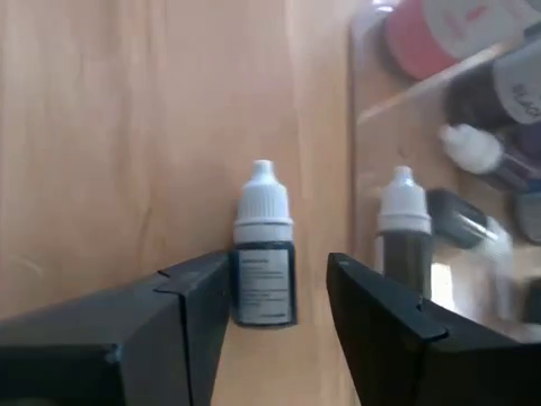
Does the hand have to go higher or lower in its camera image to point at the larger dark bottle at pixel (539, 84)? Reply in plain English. Going by the hand-eye camera, the hand must shift toward the larger dark bottle at pixel (539, 84) up.
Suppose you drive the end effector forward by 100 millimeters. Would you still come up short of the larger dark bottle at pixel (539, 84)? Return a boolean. False
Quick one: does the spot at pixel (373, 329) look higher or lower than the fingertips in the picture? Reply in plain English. In the picture, the spot at pixel (373, 329) appears lower than the fingertips.
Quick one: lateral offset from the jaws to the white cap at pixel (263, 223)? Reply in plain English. The lateral offset of the white cap at pixel (263, 223) from the gripper fingertips is 7 millimeters to the left.
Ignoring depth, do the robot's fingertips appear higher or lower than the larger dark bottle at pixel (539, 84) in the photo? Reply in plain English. The robot's fingertips are lower in the photo.
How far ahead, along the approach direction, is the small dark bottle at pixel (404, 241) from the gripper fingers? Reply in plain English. The small dark bottle at pixel (404, 241) lies ahead of the gripper tips, along the gripper axis, by 9 millimeters.
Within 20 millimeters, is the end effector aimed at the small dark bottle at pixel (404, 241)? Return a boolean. False
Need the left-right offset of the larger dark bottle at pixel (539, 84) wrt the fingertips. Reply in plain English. The lateral move that lines the hand up with the larger dark bottle at pixel (539, 84) is 97 millimeters to the right.
